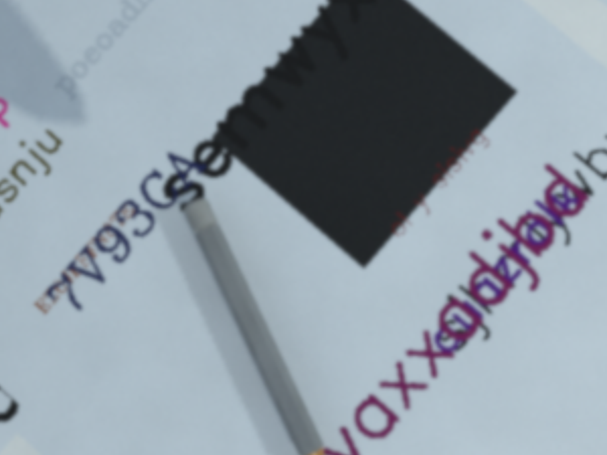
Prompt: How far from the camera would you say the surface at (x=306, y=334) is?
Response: 7.8 in

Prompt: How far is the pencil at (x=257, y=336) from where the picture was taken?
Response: 7.5 in

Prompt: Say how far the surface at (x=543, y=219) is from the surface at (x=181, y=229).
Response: 4.4 in

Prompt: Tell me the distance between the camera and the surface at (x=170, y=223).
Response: 8.0 in

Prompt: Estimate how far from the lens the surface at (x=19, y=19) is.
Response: 8.2 in

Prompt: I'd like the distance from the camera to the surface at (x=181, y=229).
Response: 7.9 in

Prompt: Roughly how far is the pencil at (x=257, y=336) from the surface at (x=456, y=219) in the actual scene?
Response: 2.8 in

